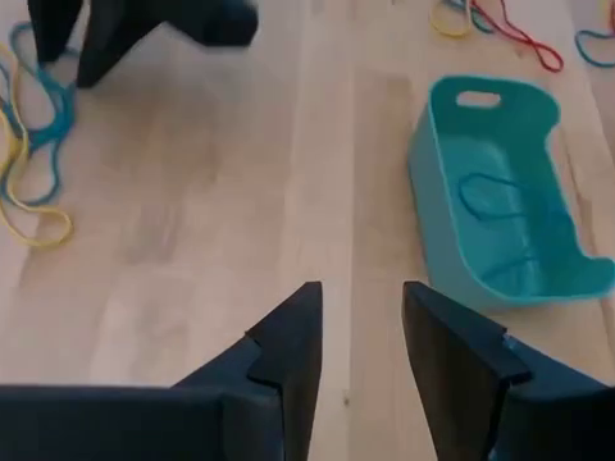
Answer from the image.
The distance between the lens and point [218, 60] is 319mm.
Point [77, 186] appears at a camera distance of 260mm.
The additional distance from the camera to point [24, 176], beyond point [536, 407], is 205mm.
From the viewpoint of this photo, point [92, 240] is 248mm away.
